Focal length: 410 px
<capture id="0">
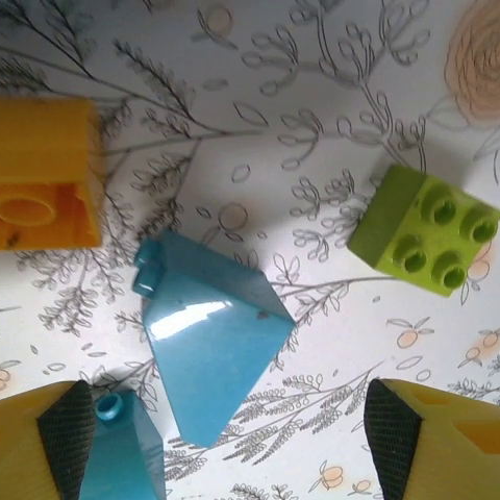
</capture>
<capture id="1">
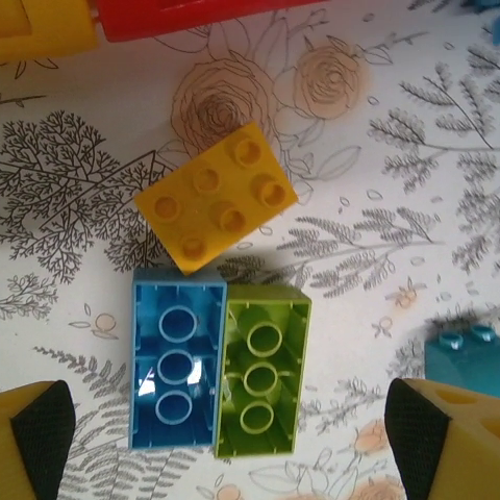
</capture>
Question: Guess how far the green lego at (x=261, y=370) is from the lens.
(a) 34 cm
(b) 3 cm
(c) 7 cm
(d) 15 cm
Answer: d

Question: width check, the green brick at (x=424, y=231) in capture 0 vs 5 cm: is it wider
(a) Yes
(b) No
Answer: b

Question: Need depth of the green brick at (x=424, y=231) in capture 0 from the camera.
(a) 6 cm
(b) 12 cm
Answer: b

